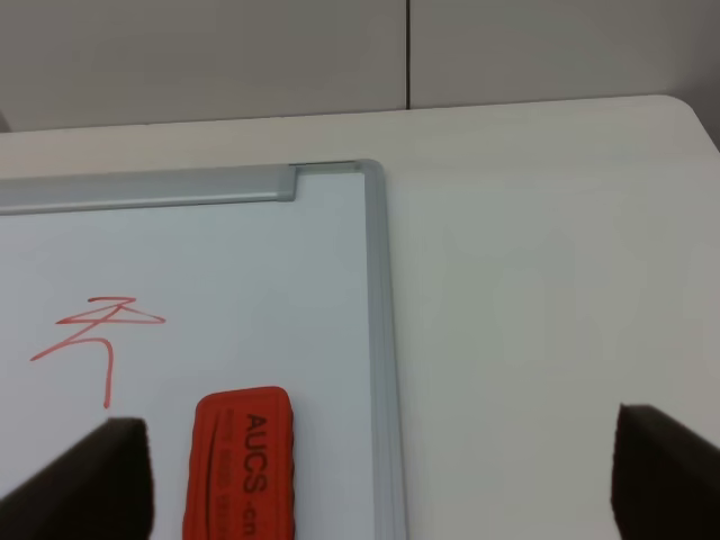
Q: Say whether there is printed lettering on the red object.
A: Yes, there is.
Q: Guess how far the eraser at column 242, row 461 is from the lens. (in centimeters) Leave out the unit.
A: 38.9
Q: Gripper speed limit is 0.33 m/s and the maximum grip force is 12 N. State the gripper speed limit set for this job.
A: The gripper speed limit is 0.33 m/s.
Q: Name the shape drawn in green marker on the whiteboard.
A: The marker strokes are red, not green.
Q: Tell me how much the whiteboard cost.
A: Can't tell from the photo.
